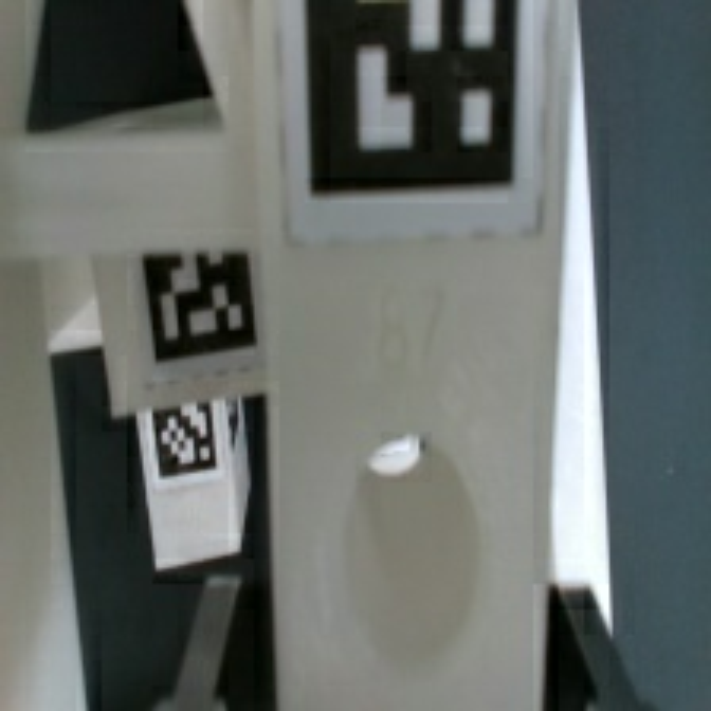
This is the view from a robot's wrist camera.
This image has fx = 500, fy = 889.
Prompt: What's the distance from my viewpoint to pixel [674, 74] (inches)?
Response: 7.3

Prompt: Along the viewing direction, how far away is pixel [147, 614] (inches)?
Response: 8.7

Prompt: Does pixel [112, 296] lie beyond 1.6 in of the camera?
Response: yes

